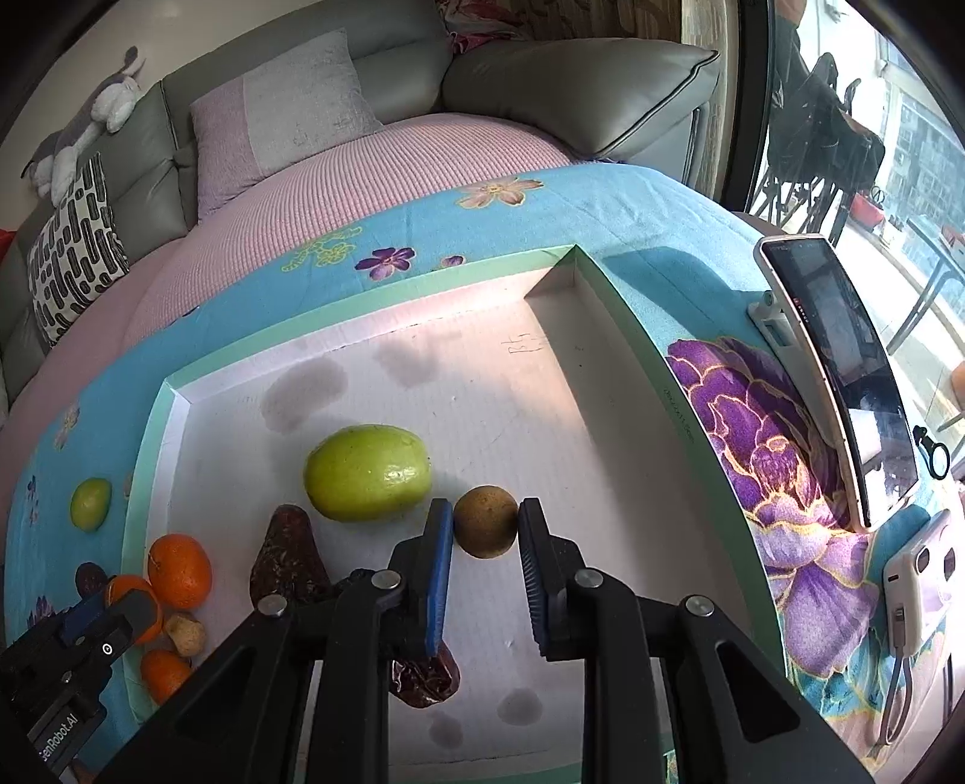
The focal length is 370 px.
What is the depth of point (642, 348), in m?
0.155
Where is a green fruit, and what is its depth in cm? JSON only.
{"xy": [367, 472], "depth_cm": 12.6}
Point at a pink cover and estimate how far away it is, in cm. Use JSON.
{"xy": [420, 156], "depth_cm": 38.5}
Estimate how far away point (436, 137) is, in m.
0.417
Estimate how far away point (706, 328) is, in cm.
17.7
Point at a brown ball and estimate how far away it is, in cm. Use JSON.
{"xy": [484, 515], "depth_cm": 12.2}
